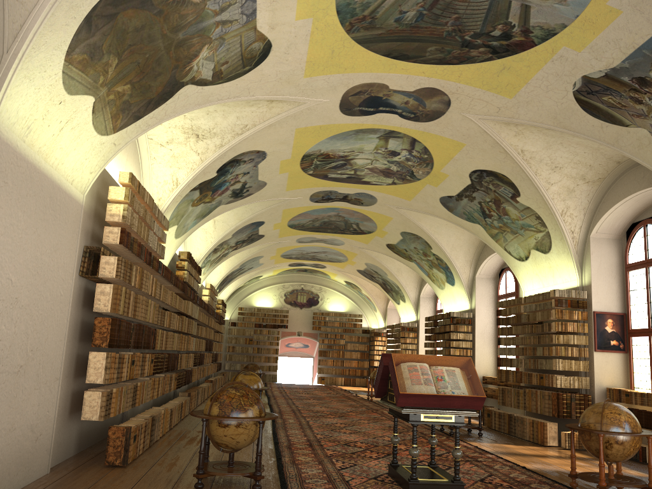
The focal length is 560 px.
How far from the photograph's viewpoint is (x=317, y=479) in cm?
857

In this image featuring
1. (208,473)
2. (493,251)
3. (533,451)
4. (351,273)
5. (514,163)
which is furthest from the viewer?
(351,273)

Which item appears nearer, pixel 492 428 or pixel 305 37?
pixel 305 37

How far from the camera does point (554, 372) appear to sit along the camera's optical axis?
1559cm

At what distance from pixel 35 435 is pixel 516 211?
1277 cm

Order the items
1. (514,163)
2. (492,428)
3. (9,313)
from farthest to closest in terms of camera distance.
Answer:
(492,428), (514,163), (9,313)

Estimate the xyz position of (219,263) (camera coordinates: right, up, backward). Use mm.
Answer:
(-4709, -333, -25076)

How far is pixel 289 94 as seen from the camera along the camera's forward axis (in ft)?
38.0

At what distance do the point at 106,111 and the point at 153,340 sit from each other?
593 cm

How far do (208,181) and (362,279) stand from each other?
22778 millimetres

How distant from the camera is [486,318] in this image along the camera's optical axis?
865 inches

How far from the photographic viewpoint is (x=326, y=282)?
1558 inches

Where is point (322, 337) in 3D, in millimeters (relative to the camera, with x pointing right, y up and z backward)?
(-241, -5650, -38903)

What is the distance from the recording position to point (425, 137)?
14.2 m

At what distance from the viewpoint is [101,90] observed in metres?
7.70

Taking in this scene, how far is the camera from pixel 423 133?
13964 millimetres

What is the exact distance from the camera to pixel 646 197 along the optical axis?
13.1 m

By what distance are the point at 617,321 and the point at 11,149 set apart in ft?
44.9

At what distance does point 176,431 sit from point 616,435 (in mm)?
9162

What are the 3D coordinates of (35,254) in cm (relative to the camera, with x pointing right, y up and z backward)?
(-371, 2, -723)

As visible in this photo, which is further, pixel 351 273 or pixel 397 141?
pixel 351 273

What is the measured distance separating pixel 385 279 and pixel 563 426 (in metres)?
17.0

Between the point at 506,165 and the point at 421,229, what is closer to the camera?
the point at 506,165
